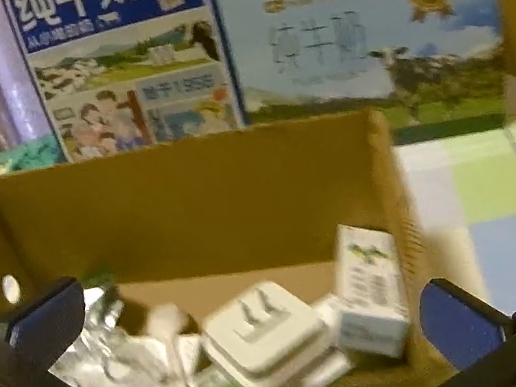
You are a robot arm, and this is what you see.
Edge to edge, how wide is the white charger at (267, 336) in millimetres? The real width of the white charger at (267, 336) is roughly 63 millimetres.
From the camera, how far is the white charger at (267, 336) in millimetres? From the lens, the white charger at (267, 336) is about 279 millimetres away.
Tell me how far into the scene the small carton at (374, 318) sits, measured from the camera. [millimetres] The camera depth at the small carton at (374, 318) is 267 millimetres.
